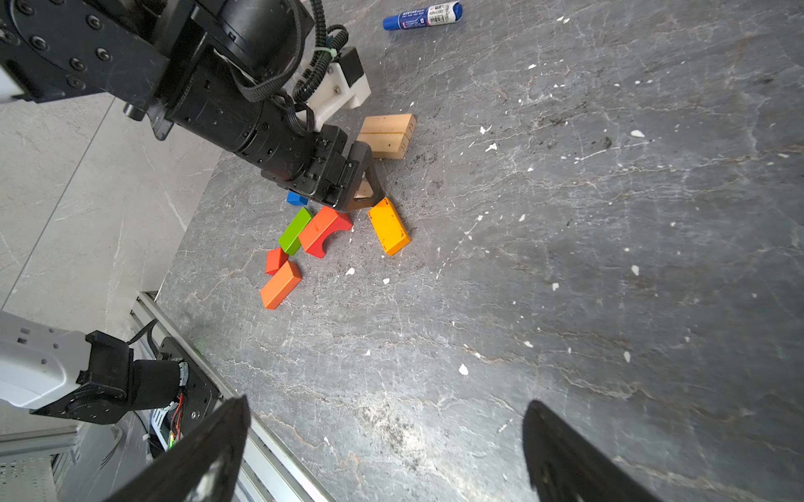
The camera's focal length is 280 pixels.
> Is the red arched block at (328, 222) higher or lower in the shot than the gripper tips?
Higher
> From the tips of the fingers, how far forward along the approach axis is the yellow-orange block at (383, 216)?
234 millimetres
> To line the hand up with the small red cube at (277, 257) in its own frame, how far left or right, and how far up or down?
Left by 145 millimetres, then down by 95 millimetres
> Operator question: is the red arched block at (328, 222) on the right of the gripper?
No
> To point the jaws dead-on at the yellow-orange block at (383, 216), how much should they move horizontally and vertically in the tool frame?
Right by 2 millimetres, then down by 22 millimetres
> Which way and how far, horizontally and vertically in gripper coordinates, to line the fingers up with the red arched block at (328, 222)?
Left by 65 millimetres, then down by 35 millimetres
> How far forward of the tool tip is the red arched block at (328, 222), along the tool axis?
254 millimetres
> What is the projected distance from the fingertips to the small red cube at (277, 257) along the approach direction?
285 millimetres
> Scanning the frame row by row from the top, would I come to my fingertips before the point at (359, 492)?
Yes
